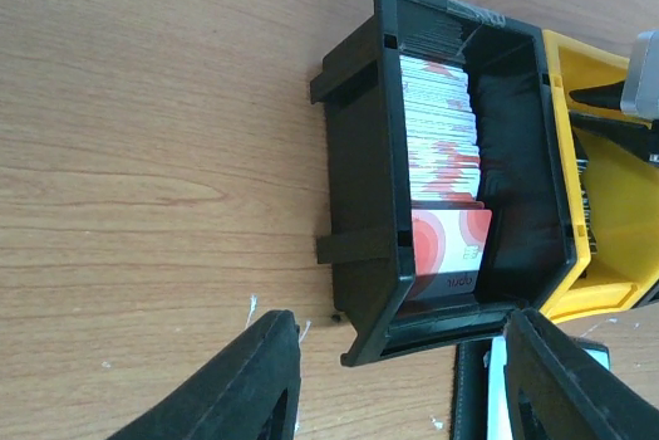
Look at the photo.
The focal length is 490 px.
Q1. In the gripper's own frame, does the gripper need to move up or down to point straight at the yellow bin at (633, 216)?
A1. Down.

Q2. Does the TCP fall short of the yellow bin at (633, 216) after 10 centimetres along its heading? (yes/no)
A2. Yes.

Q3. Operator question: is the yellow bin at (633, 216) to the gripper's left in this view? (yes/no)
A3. No.

